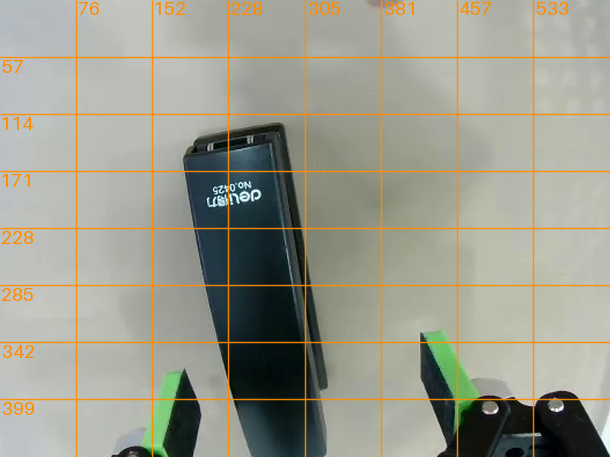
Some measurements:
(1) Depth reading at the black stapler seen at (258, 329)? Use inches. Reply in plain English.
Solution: It's 4.9 inches away.
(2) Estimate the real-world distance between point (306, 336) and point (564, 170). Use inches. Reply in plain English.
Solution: 5.1 inches
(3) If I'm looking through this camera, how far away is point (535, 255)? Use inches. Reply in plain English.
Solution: About 6.7 inches.
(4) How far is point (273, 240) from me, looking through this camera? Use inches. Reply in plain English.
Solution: About 4.7 inches.
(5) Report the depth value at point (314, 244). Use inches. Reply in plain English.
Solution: Depth: 6.5 inches.
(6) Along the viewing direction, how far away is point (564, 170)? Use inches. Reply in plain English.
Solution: 6.2 inches from the camera.
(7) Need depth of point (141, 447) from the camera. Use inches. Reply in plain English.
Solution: Maybe 3.9 inches.
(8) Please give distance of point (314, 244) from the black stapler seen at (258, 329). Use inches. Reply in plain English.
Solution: Around 2.0 inches.
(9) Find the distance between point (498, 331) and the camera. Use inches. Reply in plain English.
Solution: It's 7.3 inches away.
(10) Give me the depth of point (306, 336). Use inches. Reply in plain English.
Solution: I'd say 4.9 inches.
